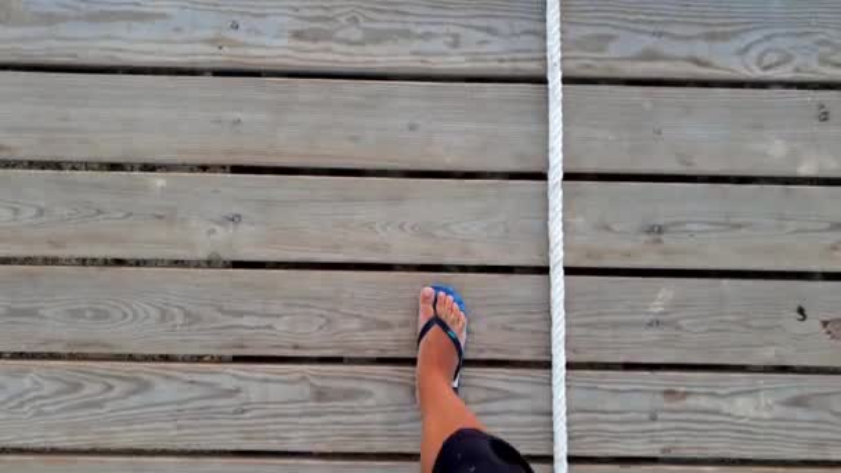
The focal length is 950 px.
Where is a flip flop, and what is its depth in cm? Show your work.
Pixel: (447, 328)
Edge pixels: (440, 285), (457, 392)
Apparent size = √((457 - 440)² + (392 - 285)²) = 108 px
Real size ≈ 22.5 cm
Depth = focal length · real size / apparent size = 950 · 22.5 / 108 = 197.9 cm
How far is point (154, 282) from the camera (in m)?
2.020
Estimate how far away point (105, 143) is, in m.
2.027
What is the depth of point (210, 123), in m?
2.038
